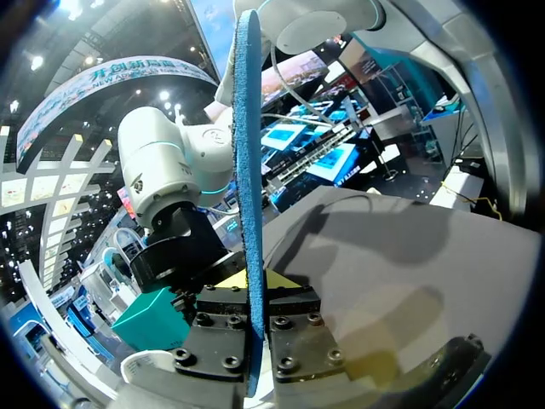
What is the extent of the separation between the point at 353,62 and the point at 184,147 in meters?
5.413

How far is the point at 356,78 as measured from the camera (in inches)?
136.49

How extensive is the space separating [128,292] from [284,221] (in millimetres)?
5391

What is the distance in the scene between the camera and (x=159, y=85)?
320.6 cm

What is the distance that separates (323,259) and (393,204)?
0.205 m

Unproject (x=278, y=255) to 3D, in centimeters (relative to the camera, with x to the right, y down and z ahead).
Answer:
(3.7, 15.1, 51.6)

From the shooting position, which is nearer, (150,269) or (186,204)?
(150,269)

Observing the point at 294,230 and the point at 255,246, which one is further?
the point at 294,230

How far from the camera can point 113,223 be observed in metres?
4.934

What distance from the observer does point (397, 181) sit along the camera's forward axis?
1.710m

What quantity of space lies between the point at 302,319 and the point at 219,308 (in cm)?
3.8

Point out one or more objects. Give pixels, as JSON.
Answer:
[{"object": "insole", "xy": [249, 163]}]

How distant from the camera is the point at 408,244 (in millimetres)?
218

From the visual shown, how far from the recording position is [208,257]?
16.5cm

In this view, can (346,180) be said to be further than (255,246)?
Yes

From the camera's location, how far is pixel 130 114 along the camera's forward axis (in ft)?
0.646

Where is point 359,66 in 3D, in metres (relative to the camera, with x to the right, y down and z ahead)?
(2.467, -3.620, 3.247)

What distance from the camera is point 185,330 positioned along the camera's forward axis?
338 millimetres
